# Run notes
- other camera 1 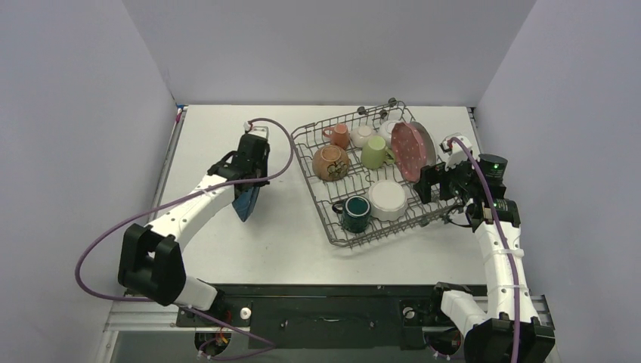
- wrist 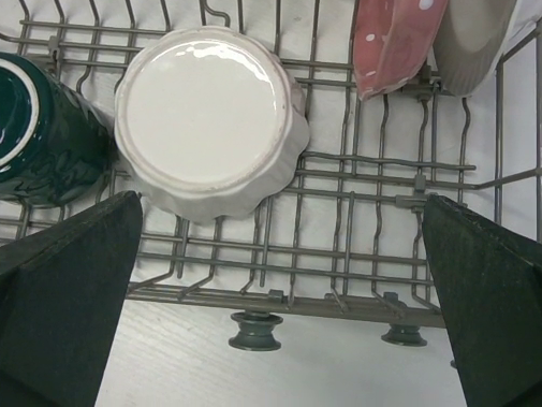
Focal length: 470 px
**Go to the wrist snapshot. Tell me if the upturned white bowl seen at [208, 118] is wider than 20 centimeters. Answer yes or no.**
No

